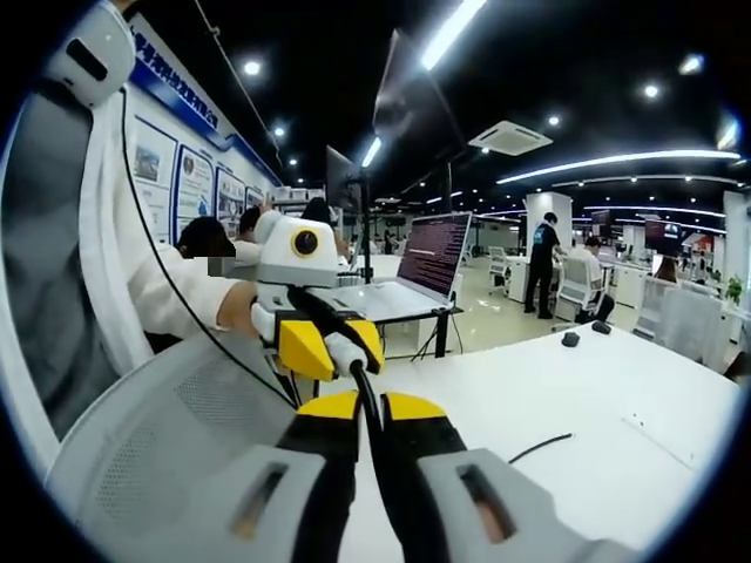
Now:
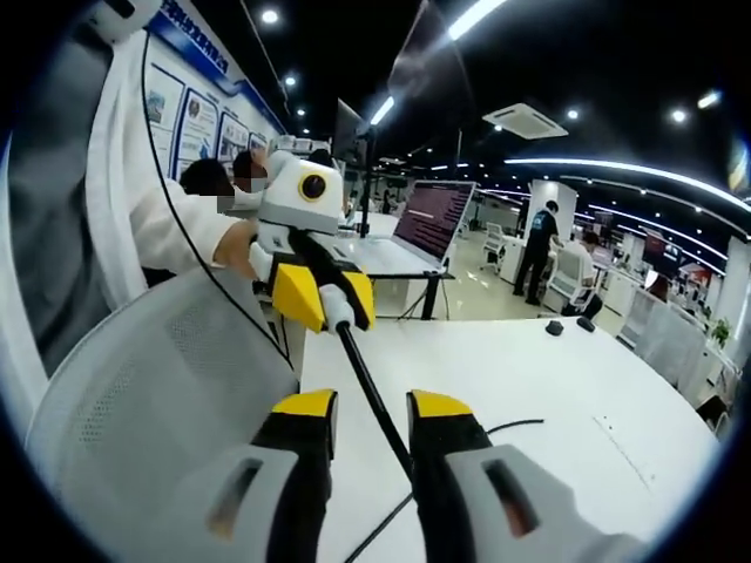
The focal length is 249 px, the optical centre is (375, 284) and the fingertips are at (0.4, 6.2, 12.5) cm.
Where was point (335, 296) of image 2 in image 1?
[341, 342]
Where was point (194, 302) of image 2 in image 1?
[200, 365]
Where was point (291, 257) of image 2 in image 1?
[293, 313]
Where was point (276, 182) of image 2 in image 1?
[268, 243]
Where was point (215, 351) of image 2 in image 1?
[227, 409]
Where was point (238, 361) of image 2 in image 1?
[251, 418]
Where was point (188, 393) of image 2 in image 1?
[202, 452]
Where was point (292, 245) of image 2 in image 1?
[293, 302]
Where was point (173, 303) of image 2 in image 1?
[180, 367]
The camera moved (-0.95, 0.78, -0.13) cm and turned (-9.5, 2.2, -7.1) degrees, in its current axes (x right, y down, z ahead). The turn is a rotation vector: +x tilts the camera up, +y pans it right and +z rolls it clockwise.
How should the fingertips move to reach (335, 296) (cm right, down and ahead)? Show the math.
Match in image 1: (341, 342)
Lens distortion: too large to triangulate
Depth ≈ 15.0 cm
Right of the camera = (x - centre x) * depth / focal length = (335 - 375) * 15.0 / 249 = -2.4 cm
Down from the camera = (y - centre y) * depth / focal length = (296 - 284) * 15.0 / 249 = 0.7 cm
From the fingertips = (right, down, depth) - fingertips = (-2.4, 0.7, 15.0) - (0.4, 6.2, 12.5) = (-2.8, -5.5, 2.5) cm
Between the fingers? no
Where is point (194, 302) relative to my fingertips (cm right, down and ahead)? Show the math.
Match in image 1: (200, 365)
Lens distortion: too large to triangulate
Depth ≈ 22.2 cm
Right of the camera ≈ -20.1 cm
Down from the camera ≈ 1.9 cm
From the fingertips = (right, down, depth) - fingertips = (-20.1, 1.9, 22.2) - (0.4, 6.2, 12.5) = (-20.5, -4.3, 9.7) cm
Between the fingers? no
